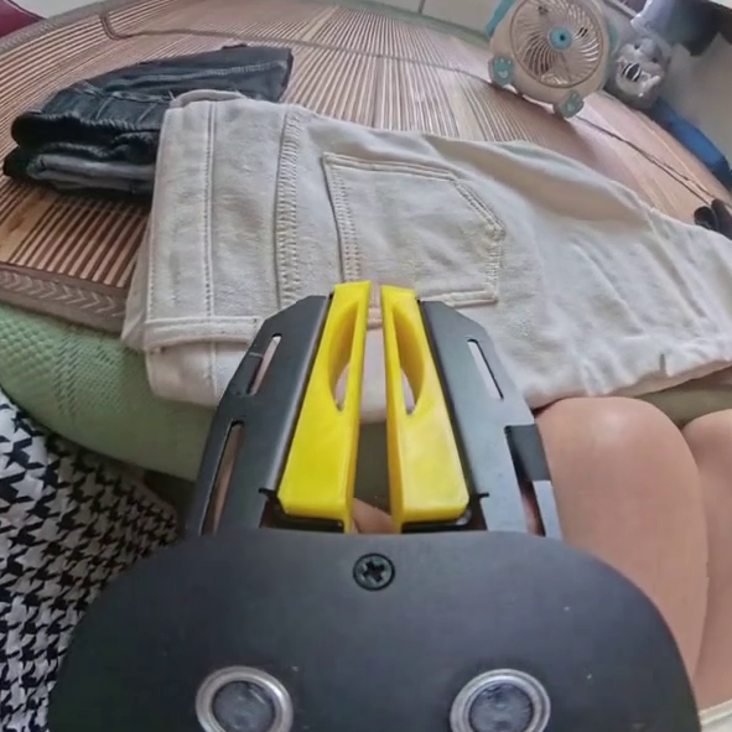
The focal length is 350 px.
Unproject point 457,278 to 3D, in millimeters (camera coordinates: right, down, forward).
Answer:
(76, -71, 275)

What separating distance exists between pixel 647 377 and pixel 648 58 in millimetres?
2107

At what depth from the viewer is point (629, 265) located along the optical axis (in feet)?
1.21

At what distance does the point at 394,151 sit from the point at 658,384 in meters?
0.38

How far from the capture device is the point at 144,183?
23.2 centimetres

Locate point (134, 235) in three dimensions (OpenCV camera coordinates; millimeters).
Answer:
(-204, -105, 251)

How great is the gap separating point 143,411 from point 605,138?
1.10 meters

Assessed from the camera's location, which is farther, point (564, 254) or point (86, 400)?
point (564, 254)

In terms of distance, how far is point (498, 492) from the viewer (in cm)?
6.7

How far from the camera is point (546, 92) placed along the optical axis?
0.61 metres

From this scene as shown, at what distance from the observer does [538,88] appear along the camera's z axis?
1.979 feet

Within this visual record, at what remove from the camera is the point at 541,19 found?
476 mm

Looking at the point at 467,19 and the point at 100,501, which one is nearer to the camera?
the point at 100,501

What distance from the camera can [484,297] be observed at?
0.28 m

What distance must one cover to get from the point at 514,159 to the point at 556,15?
62.4 centimetres

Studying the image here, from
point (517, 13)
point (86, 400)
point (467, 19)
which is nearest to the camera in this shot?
point (86, 400)

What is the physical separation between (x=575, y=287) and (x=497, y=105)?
495 millimetres

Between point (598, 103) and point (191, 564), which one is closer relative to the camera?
point (191, 564)

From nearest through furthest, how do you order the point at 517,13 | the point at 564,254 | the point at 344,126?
the point at 344,126
the point at 564,254
the point at 517,13

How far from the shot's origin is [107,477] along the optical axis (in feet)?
1.02

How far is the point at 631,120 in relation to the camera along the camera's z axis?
3.111 feet

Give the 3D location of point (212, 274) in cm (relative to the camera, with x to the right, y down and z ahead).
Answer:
(-10.0, -5.7, 20.9)

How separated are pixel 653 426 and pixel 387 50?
0.94 m
